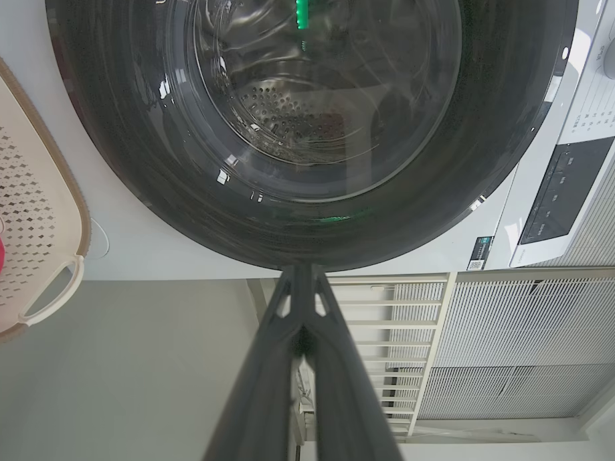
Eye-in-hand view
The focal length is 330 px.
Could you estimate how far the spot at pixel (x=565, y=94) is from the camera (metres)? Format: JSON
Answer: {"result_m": 0.37}
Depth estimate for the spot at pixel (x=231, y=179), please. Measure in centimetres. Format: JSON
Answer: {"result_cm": 44}
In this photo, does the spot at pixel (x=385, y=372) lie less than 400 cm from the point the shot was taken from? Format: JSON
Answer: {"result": true}
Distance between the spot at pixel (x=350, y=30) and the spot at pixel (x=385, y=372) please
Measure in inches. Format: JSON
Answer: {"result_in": 86}
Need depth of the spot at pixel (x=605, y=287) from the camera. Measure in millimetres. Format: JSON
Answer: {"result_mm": 1648}
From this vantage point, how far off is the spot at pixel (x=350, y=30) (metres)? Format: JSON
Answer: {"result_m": 0.37}
